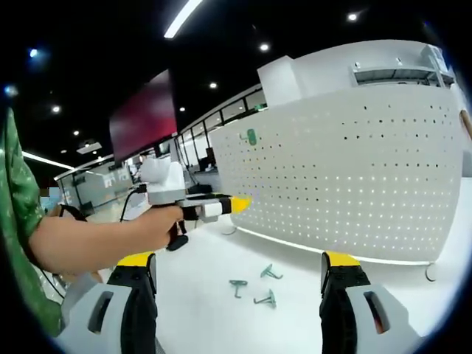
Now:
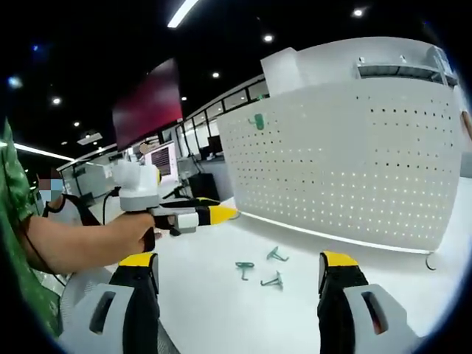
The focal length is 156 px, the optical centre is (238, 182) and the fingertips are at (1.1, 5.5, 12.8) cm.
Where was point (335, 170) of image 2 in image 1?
[330, 186]
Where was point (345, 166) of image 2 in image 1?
[340, 181]
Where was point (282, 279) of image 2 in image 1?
[275, 298]
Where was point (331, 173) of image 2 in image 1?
[326, 189]
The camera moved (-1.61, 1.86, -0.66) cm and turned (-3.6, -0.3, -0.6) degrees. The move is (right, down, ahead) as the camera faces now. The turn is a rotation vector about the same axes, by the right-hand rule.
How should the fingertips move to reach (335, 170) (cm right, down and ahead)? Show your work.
In image 1: (330, 186)
Lens distortion: too large to triangulate
Depth by eye ~ 28.9 cm
Right of the camera ~ 21.0 cm
Down from the camera ~ -2.6 cm
From the fingertips = (right, down, depth) - fingertips = (21.0, -2.6, 28.9) - (1.1, 5.5, 12.8) = (19.9, -8.1, 16.1) cm
Is that point where the fingertips would close? no
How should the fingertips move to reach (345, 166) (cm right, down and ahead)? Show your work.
In image 1: (340, 181)
Lens distortion: too large to triangulate
Depth by eye ~ 26.9 cm
Right of the camera ~ 22.3 cm
Down from the camera ~ -3.4 cm
From the fingertips = (right, down, depth) - fingertips = (22.3, -3.4, 26.9) - (1.1, 5.5, 12.8) = (21.2, -8.9, 14.1) cm
Is that point where the fingertips would close? no
